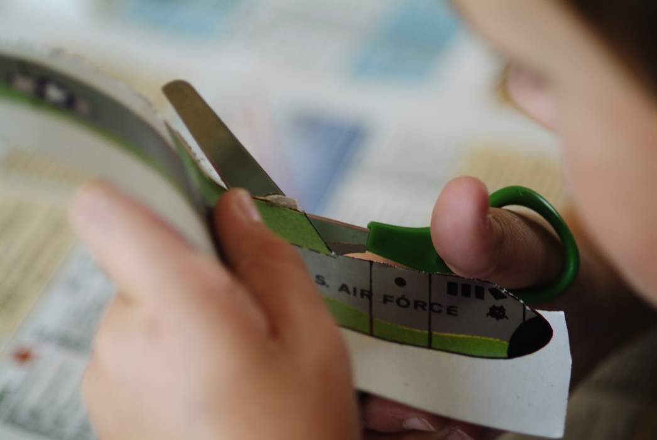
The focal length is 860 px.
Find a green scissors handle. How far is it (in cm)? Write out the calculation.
Pixel: (430, 261)
Edges: (367, 241), (576, 247)
Span in the image = √((576 − 367)² + (247 − 241)²) = 209 px
Actual span ≈ 5.8 cm
Distance = focal length × actual span / span in the image = 860 × 5.8 / 209 = 23.9 cm
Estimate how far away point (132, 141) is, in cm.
19.9
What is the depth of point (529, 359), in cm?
23.7
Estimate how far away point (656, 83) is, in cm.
19.9
